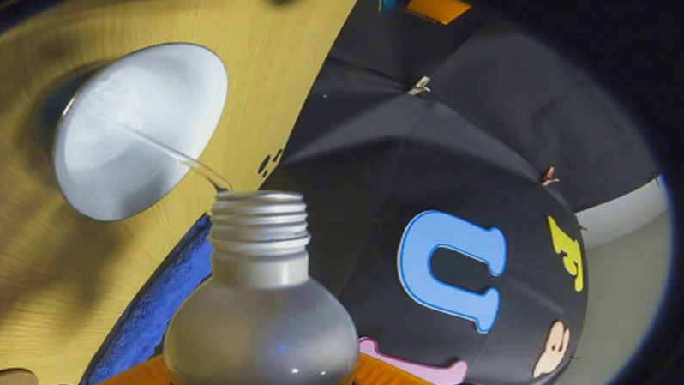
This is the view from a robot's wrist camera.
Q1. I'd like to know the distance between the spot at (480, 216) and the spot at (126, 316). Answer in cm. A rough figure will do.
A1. 70cm

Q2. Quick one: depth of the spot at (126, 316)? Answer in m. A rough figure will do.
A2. 0.18m

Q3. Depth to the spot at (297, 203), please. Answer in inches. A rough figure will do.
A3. 3in

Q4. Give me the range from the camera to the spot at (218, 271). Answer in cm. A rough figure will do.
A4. 7cm

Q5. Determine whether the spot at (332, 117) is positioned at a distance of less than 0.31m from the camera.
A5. no

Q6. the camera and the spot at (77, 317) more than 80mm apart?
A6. yes

